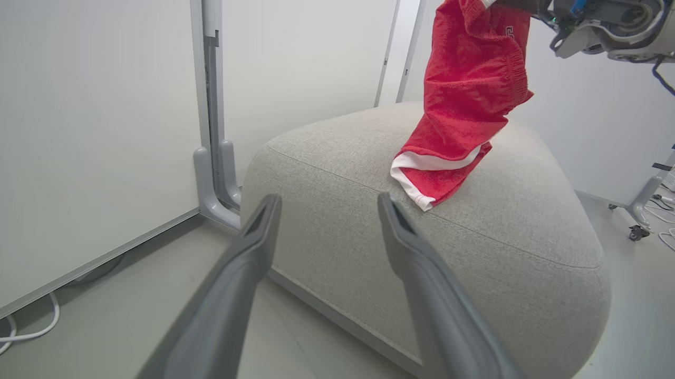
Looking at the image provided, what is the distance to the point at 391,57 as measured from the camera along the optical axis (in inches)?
55.44

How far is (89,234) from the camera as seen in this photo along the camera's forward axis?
1.529ft

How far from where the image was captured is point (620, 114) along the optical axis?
3.308ft

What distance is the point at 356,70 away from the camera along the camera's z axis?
1209 millimetres

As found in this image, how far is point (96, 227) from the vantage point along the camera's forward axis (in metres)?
0.473

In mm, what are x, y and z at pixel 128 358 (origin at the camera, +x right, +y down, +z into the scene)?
(-357, 303, 417)

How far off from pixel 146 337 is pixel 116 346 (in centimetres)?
4.7

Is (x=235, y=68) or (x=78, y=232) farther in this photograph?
(x=235, y=68)

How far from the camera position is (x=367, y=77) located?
1342 millimetres

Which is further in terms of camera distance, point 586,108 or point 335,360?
point 586,108

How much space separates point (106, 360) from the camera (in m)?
0.408

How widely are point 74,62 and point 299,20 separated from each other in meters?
0.576

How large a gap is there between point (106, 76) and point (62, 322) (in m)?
0.458

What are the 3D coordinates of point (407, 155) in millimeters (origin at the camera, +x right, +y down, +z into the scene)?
(96, -37, 358)

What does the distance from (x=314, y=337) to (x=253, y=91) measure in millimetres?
630

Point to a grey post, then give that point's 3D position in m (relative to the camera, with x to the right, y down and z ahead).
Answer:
(205, 158), at (-0.335, -0.058, 0.652)

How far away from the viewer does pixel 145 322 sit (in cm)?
47.6

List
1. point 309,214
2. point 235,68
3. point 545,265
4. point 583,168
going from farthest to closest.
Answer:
point 583,168
point 235,68
point 309,214
point 545,265
